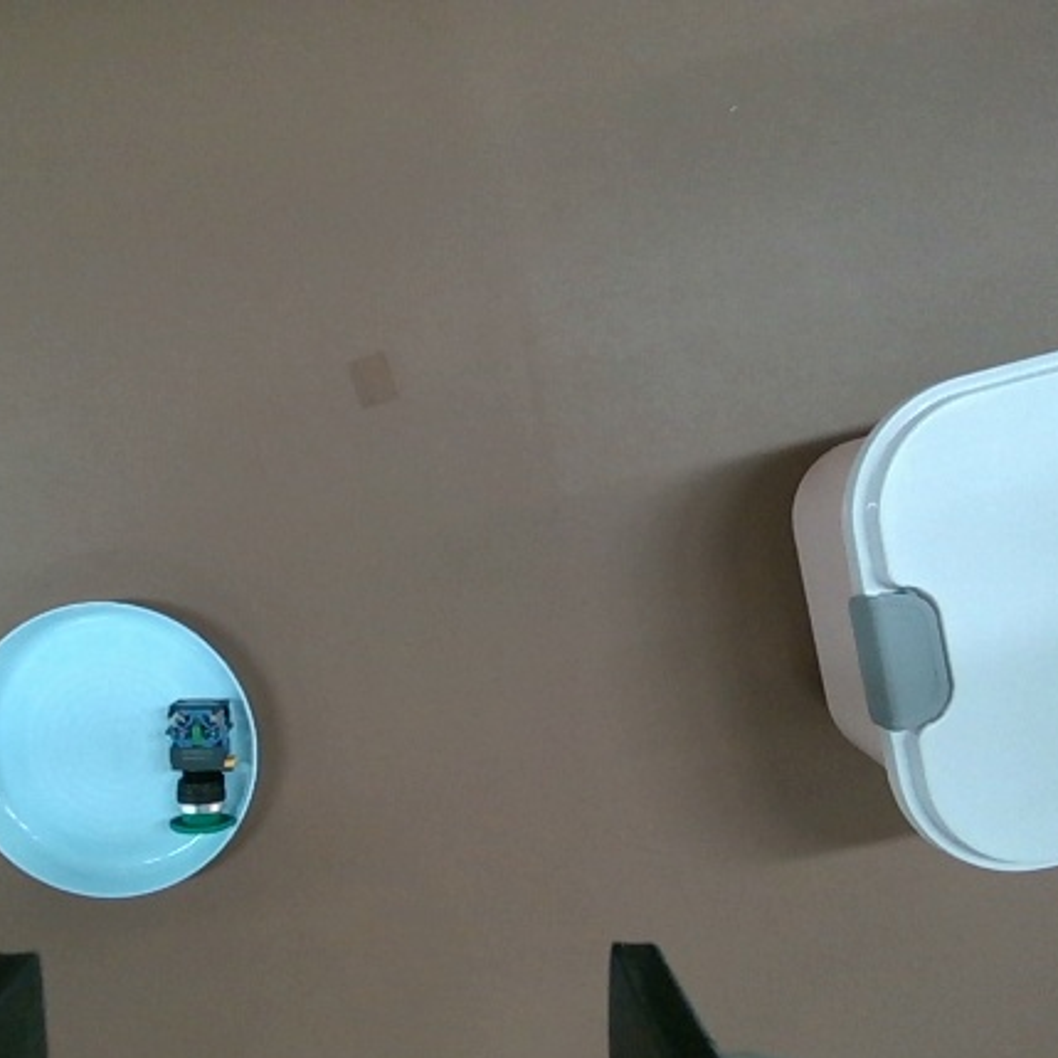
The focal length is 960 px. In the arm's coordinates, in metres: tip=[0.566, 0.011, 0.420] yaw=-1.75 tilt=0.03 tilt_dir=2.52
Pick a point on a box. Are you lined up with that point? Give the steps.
Box: pixel (1024, 639)
Spot straight below the gripper: (385, 624)
Error right in the image ≈ 0.293 m
Error up in the image ≈ 0.009 m
Image right, in the arm's axes = (cos(yaw), sin(yaw)) = (cos(-1.75), sin(-1.75)) = (-0.178, -0.984)
Image up, in the arm's axes = (-sin(yaw), cos(yaw)) = (0.984, -0.178)
Move = error right * image right + error up * image up = 0.293 * (-0.178, -0.984) + 0.009 * (0.984, -0.178) = (-0.043, -0.290) m
Target = tip + move = (0.566, 0.011) + (-0.043, -0.290) = (0.523, -0.279) m
Length of the move = sqrt((-0.043)^2 + (-0.290)^2) = 0.293 m
Lined up (within 0.02 m)? 0.293 >= 0.02, so no
